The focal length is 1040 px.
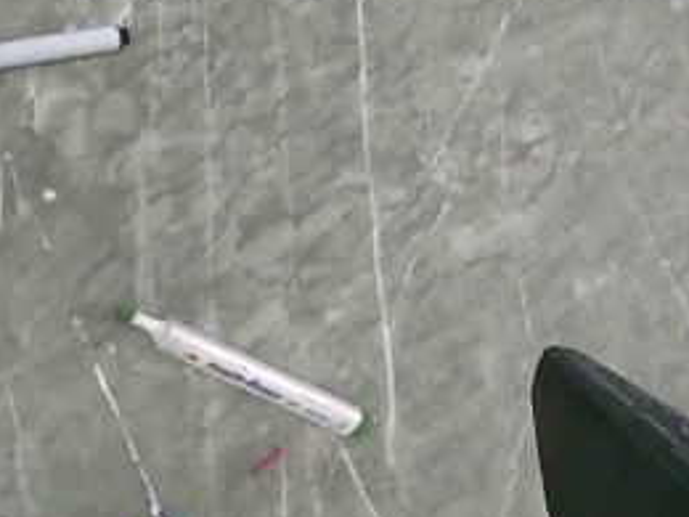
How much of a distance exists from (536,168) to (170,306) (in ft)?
0.648

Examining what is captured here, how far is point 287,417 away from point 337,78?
0.148 meters

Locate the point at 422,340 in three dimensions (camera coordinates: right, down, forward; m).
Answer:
(0.033, 0.035, 0.448)

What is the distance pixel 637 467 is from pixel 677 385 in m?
0.431

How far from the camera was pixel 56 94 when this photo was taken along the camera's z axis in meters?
0.387

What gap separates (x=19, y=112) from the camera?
37.9 cm

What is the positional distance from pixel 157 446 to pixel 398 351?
4.46 inches

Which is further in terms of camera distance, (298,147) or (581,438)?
(298,147)

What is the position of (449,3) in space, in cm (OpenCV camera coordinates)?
(4.9, -12.0, 49.1)

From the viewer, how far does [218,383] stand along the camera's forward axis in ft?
1.307

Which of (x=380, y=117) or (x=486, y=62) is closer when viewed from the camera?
(x=380, y=117)

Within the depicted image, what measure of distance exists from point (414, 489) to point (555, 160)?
0.175m

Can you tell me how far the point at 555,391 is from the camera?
139 millimetres

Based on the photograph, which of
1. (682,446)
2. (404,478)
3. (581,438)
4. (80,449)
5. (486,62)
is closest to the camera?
(682,446)

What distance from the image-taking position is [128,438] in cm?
37.7

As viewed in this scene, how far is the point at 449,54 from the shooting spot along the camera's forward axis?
485 millimetres

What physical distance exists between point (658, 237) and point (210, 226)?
0.242 meters

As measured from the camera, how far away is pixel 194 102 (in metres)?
0.415

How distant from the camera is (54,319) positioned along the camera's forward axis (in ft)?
1.218

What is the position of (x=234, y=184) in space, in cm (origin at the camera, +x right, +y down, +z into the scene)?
(-4.5, -3.0, 41.7)

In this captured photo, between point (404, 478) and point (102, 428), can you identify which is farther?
point (404, 478)

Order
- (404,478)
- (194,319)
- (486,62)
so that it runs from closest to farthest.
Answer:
(194,319) < (404,478) < (486,62)

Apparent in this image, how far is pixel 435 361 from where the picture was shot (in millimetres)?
449
